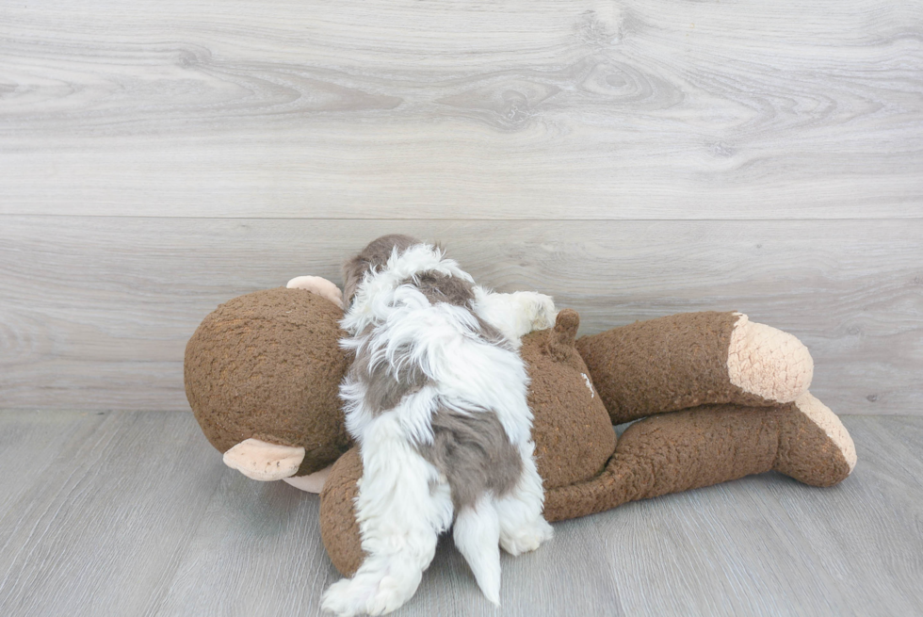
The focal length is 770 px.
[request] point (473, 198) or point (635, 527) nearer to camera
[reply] point (635, 527)
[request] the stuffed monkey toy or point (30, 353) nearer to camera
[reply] stuffed monkey toy
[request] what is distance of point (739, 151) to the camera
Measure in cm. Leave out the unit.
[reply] 77.3
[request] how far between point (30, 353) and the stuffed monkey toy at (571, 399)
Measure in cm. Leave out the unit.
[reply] 60.2
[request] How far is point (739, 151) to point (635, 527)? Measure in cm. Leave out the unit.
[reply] 38.3
